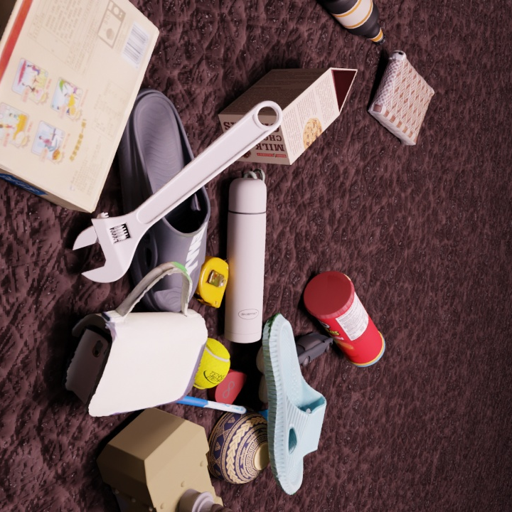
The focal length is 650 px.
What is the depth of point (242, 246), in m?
0.872
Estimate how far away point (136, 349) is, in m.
0.688
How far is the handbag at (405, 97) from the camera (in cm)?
124.1
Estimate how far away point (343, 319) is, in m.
1.105
